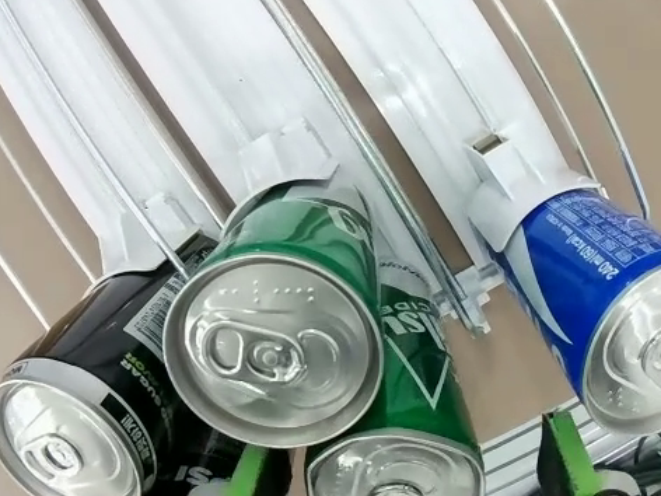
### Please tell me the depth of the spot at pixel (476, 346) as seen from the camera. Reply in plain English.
Depth: 26.7 centimeters.

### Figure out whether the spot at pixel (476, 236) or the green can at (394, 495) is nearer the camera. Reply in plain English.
The green can at (394, 495), by the look of it.

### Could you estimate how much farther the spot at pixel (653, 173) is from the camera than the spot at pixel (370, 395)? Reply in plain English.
Around 11.7 centimeters deeper.

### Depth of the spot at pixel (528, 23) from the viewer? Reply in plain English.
It's roughly 21.3 centimeters from the lens.

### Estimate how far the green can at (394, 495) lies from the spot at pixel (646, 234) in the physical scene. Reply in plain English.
Close to 9.7 centimeters.

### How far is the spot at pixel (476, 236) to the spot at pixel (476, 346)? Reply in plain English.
Straight line: 7.0 centimeters.

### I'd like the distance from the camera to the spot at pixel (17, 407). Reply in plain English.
11.9 centimeters from the camera.

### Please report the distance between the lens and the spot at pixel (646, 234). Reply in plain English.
Looks like 11.8 centimeters.

